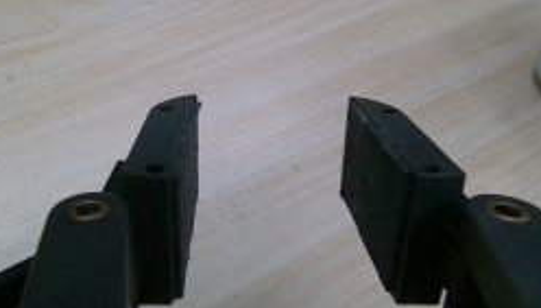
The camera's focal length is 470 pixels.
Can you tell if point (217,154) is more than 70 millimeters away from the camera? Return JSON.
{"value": true}

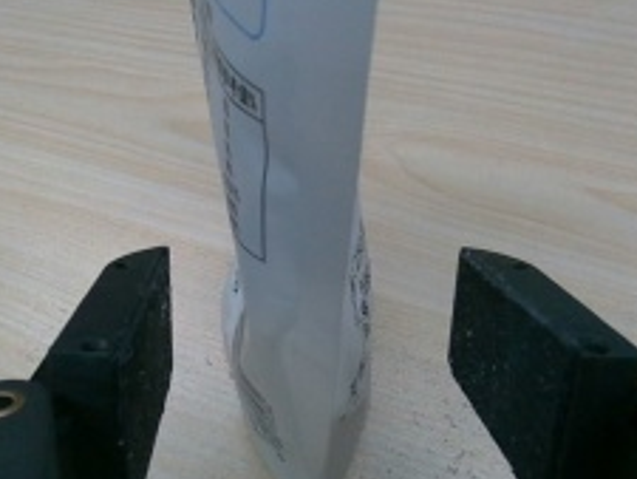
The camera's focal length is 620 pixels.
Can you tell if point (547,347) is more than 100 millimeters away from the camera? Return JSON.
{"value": false}

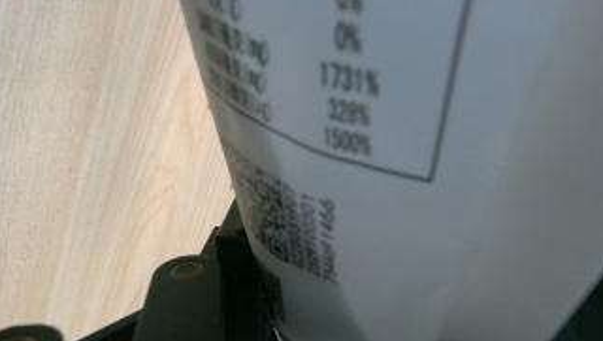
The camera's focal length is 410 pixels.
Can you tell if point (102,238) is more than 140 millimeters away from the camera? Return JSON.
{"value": true}

